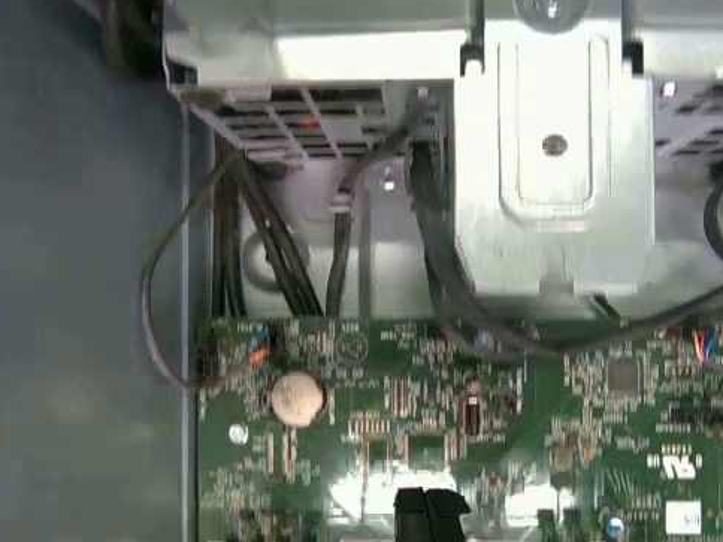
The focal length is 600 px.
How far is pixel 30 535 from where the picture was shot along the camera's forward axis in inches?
5.28

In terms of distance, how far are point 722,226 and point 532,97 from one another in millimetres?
136

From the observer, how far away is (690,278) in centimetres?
22.9

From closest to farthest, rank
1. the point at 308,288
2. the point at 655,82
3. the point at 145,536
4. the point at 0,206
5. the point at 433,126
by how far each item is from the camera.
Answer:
the point at 0,206 → the point at 655,82 → the point at 433,126 → the point at 145,536 → the point at 308,288

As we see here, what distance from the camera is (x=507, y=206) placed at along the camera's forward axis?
5.63 inches

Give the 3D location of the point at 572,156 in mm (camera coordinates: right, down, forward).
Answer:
(51, -28, 142)

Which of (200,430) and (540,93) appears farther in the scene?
(200,430)

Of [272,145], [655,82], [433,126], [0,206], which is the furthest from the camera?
[272,145]

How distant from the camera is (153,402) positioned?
0.656ft

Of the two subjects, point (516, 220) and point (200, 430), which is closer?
point (516, 220)

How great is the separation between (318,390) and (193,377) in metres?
0.049

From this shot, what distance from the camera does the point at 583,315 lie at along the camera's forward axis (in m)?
0.227

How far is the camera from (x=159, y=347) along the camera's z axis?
19.5 centimetres

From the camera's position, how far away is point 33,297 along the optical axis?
0.449ft

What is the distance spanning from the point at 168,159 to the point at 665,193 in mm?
191

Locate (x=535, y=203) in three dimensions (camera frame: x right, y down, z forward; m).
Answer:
(0.042, -0.016, 0.142)

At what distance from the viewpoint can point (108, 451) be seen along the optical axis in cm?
17.1

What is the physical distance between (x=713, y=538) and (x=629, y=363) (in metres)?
0.073

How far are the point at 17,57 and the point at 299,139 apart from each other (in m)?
0.091

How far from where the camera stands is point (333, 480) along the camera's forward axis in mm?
225

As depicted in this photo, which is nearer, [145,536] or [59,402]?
[59,402]

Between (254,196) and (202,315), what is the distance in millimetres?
52

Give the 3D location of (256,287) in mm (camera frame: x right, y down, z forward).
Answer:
(-43, 7, 248)
